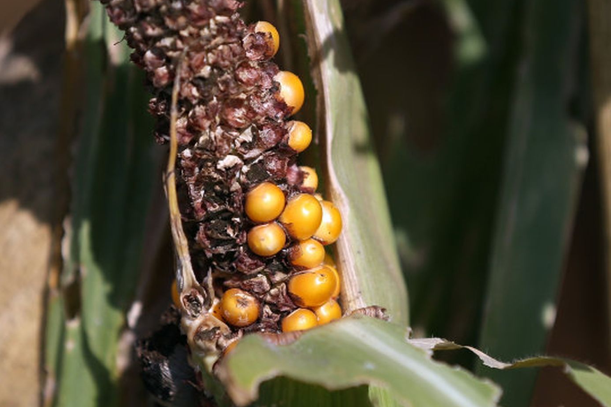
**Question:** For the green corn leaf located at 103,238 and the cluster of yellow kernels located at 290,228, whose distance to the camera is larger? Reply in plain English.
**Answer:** the green corn leaf

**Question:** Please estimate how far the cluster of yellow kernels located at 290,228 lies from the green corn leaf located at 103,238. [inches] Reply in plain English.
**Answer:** That's roughly 2.5 inches.

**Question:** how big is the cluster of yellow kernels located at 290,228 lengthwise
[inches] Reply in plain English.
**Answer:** Looks like 2.0 inches.

